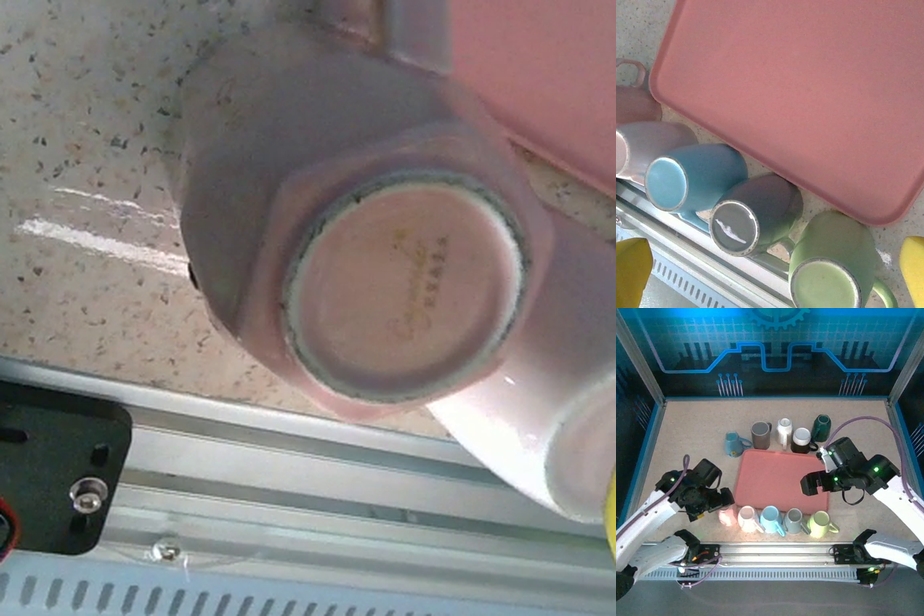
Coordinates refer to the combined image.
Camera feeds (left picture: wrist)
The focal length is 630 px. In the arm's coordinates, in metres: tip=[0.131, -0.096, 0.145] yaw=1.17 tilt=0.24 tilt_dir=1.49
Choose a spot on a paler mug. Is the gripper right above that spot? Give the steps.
Paler mug: pixel (589, 386)
Where the gripper would land: (262, 386)
Error right in the image ≈ 0.079 m
Error up in the image ≈ -0.017 m
Image right, in the arm's axes = (cos(yaw), sin(yaw)) = (cos(1.17), sin(1.17)) = (0.390, 0.921)
Image up, in the arm's axes = (-sin(yaw), cos(yaw)) = (-0.921, 0.390)
Move = error right × image right + error up × image up = 0.079 × (0.390, 0.921) + (-0.017) × (-0.921, 0.390) = (0.046, 0.066) m
Target = tip + move = (0.131, -0.096) + (0.046, 0.066) = (0.177, -0.030) m
Length of the move = √(0.046² + 0.066²) = 0.080 m
Lined up (within 0.02 m)? 0.080 ≥ 0.02, so no
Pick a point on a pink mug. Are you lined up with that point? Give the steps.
Pink mug: pixel (364, 249)
Where the gripper would land: (262, 386)
Error right in the image ≈ 0.018 m
Error up in the image ≈ 0.027 m
Image right, in the arm's axes = (cos(yaw), sin(yaw)) = (cos(1.17), sin(1.17)) = (0.390, 0.921)
Image up, in the arm's axes = (-sin(yaw), cos(yaw)) = (-0.921, 0.390)
Move = error right × image right + error up × image up = 0.018 × (0.390, 0.921) + 0.027 × (-0.921, 0.390) = (-0.018, 0.027) m
Target = tip + move = (0.131, -0.096) + (-0.018, 0.027) = (0.113, -0.069) m
Length of the move = √((-0.018)² + 0.027²) = 0.032 m
Lined up (within 0.02 m)? 0.032 ≥ 0.02, so no
